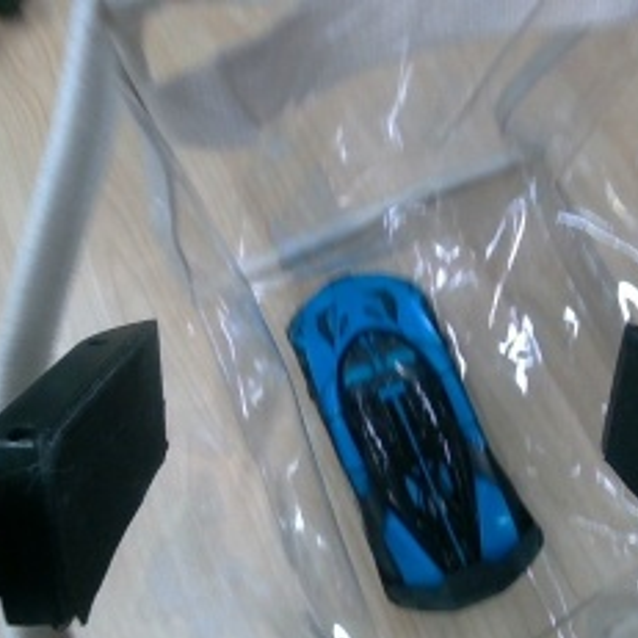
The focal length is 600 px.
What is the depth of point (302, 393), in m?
0.292
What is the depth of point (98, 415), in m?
0.076
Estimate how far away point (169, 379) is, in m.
0.295
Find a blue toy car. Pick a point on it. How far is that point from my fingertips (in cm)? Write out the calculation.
Where the fingertips would meet: at (372, 366), depth ≈ 11.2 cm
Blue toy car: at (415, 440), depth ≈ 25.5 cm
Ahead = object depth - fingertip depth = 25.5 - 11.2 = 14.3 cm
Right of the fingertips ≈ 3.0 cm
Down from the fingertips ≈ 4.0 cm
Straight-line distance = sqrt(ahead^2 + right^2 + down^2) = sqrt(14.3^2 + 3.0^2 + 4.0^2) = 15.1 cm
